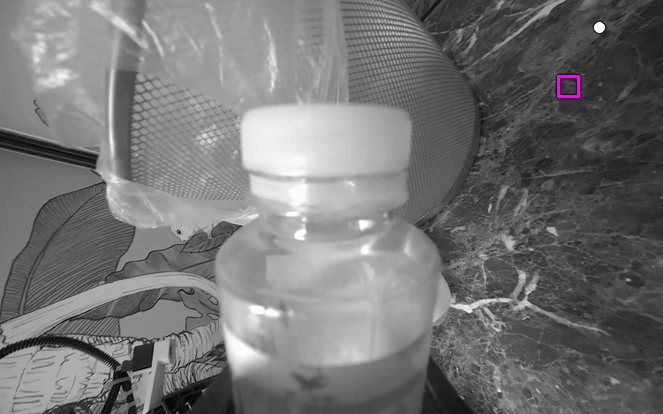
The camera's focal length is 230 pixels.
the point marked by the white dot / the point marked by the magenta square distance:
0.044 m
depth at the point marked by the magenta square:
0.197 m
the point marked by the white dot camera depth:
0.188 m
